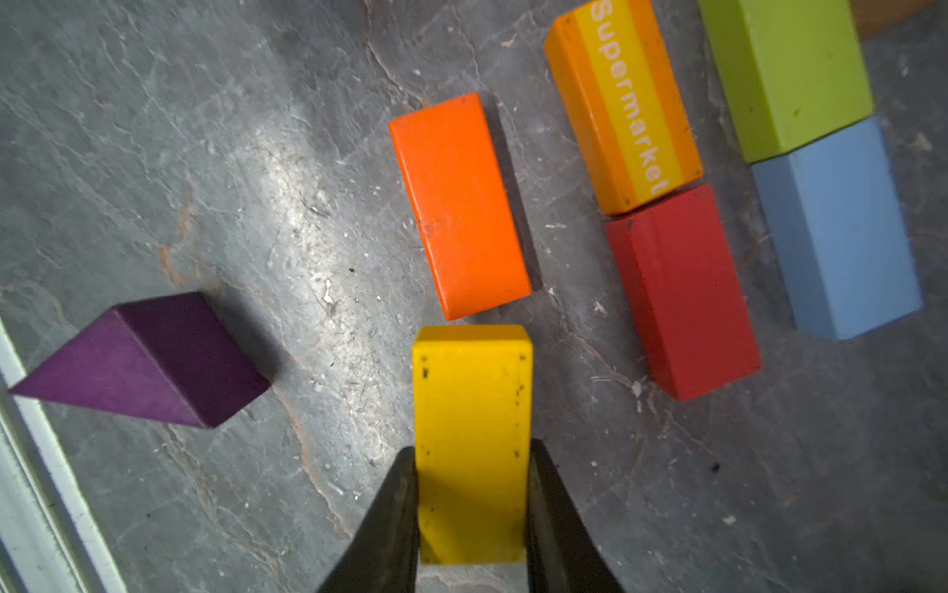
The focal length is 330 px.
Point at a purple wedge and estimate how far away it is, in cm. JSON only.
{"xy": [143, 360], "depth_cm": 9.3}
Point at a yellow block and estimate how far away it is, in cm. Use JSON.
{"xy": [472, 400], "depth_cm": 8.1}
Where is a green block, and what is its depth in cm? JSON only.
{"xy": [784, 77], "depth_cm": 9.9}
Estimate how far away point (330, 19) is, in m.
0.11
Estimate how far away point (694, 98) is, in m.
0.11
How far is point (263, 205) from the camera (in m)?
0.12
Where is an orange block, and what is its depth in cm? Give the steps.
Position in the image: (458, 205)
Edge pixels: (416, 220), (505, 193)
Apparent size = √((505 − 416)² + (220 − 193)²) = 93 px
Physical size ≈ 2.8 cm
Distance from the camera = focal length × physical size ÷ apparent size = 330 × 2.8 ÷ 93 = 9.9 cm
